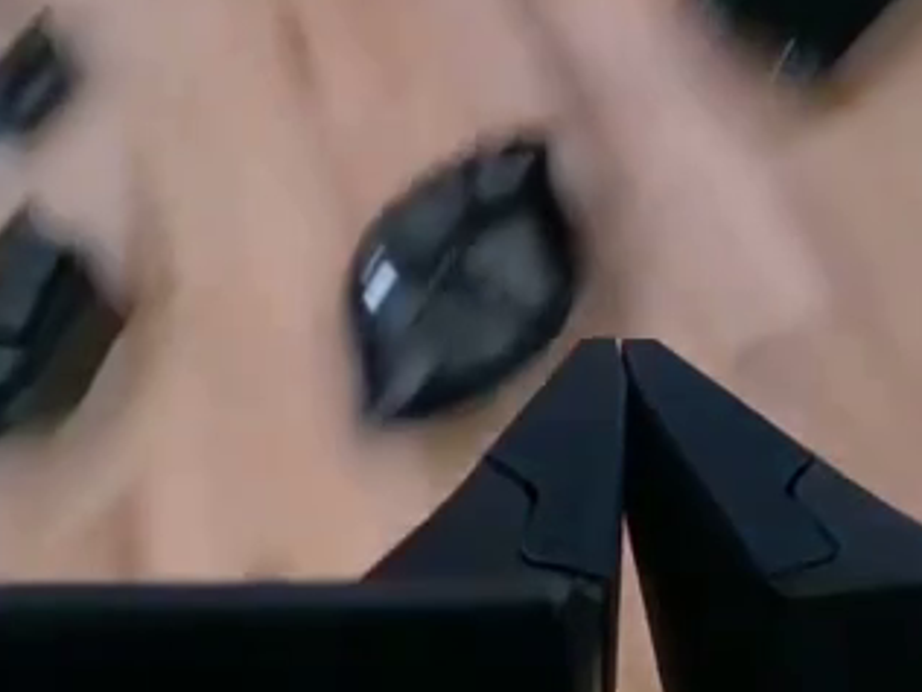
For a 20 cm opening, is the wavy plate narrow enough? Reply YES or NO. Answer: YES
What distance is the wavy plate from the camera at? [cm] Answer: approx. 30.1 cm
